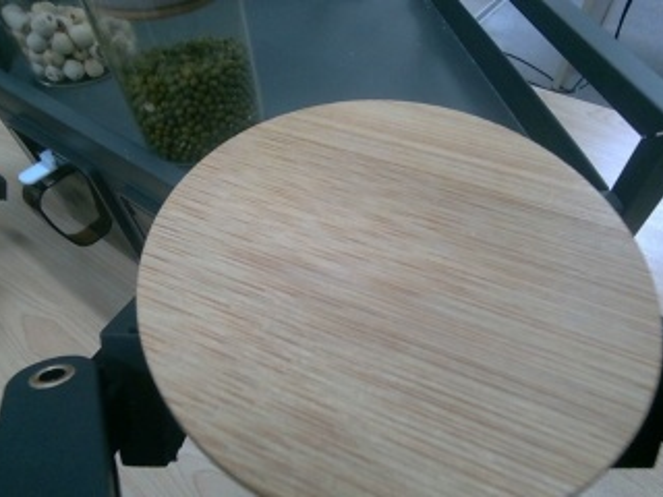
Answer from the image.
Find the real distance, not the image one, between the bamboo-lidded jar located at (400, 301) and pixel (187, 208). (Unit: cm) Round it.
=> 4
Let me know the depth of the bamboo-lidded jar located at (400, 301). (Unit: cm) Round it.
=> 7
For the log: distance between pixel (27, 340) and pixel (146, 290)? (Unit: cm) Round it.
=> 33
Pixel (216, 359) — depth? (Unit: cm) Round it.
=> 6
Given pixel (38, 340) and pixel (146, 290), return the one farther from the camera.
=> pixel (38, 340)
Compute the depth of pixel (535, 315) in camera coordinates. (Unit: cm) Round it.
=> 6
how much further is pixel (27, 340) than pixel (334, 319) from the cam
(Unit: cm) Round it.
=> 26
Distance of pixel (187, 208) from the lens? (Unit: cm) Round it.
=> 8
